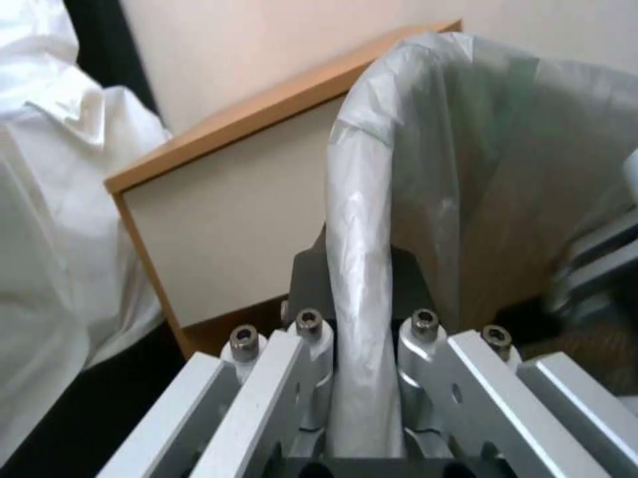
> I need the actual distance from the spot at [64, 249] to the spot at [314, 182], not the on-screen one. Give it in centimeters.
roughly 28.9 cm
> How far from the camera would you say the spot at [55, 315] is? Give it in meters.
roughly 0.255 m
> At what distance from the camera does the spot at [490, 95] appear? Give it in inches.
roughly 4.4 in
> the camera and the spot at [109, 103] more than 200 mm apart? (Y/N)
Y
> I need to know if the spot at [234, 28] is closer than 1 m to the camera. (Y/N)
Y
